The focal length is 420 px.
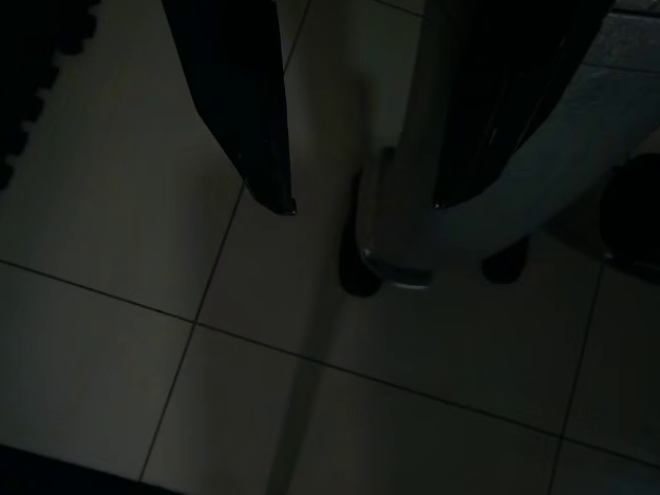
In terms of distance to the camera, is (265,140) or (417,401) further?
(417,401)

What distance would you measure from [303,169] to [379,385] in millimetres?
355

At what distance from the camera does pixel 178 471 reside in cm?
60.7

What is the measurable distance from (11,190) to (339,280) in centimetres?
52.6

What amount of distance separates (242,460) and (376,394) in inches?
8.74

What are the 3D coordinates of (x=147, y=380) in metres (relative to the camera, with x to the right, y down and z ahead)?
(-0.271, 0.198, 0.619)

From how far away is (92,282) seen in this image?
2.078 ft

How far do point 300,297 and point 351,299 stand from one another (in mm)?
78

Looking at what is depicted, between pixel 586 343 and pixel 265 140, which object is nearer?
pixel 265 140

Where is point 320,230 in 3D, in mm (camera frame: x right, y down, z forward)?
(-15, -26, 657)

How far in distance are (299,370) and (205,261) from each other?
0.220 metres

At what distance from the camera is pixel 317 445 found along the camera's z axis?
623 mm

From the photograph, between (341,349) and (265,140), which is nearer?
(265,140)

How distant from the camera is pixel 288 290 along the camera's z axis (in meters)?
0.646

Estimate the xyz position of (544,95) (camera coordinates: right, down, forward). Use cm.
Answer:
(3.6, -2.5, 7.0)

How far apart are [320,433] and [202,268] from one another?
12.08 inches

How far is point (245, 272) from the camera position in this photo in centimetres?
64.6

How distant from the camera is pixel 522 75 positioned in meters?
0.068

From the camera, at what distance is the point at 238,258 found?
25.53 inches

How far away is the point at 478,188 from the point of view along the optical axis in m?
0.094

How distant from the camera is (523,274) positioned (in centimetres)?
66.3
